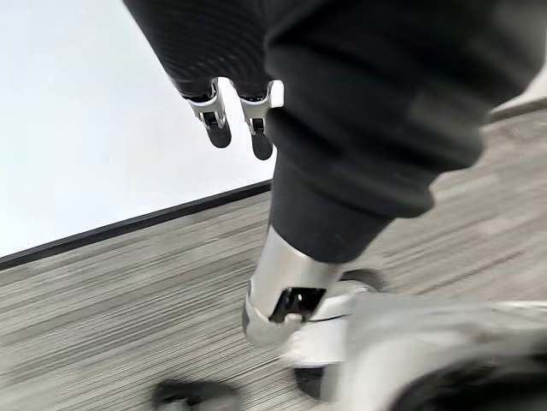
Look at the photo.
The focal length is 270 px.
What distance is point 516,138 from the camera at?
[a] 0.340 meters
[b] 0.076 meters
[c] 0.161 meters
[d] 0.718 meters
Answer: d
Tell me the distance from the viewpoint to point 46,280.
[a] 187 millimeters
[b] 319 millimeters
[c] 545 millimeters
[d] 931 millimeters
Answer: c
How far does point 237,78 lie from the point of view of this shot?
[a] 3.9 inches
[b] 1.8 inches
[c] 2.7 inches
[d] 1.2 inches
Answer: a
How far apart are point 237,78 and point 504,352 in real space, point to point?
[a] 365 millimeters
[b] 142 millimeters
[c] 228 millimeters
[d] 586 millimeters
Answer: b
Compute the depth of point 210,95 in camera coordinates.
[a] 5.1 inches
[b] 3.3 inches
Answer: a
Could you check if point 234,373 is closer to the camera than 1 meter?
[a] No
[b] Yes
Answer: b
